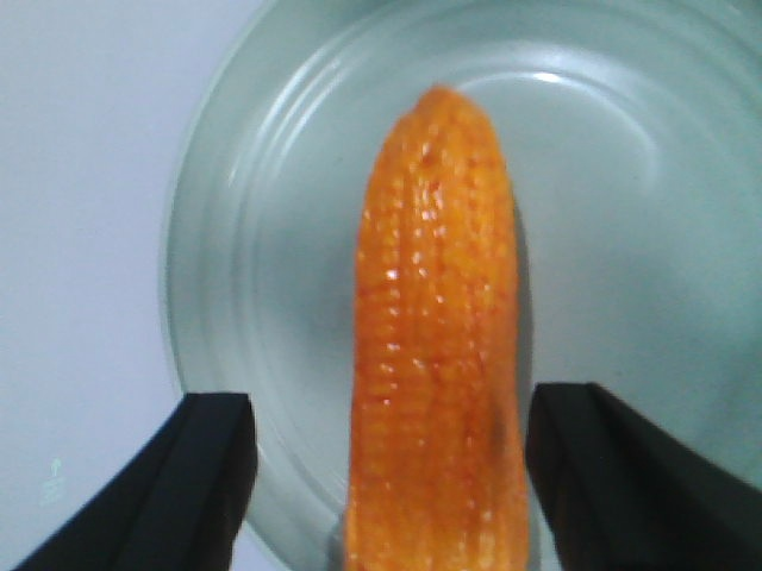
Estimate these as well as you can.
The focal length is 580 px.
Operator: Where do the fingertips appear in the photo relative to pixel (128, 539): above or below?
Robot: Above.
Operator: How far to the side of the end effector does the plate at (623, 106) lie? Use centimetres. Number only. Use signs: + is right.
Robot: +6.1
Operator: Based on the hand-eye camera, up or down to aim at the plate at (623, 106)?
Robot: up
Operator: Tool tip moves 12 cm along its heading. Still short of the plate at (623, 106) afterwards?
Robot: No.
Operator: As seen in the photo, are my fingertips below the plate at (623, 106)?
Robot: Yes.
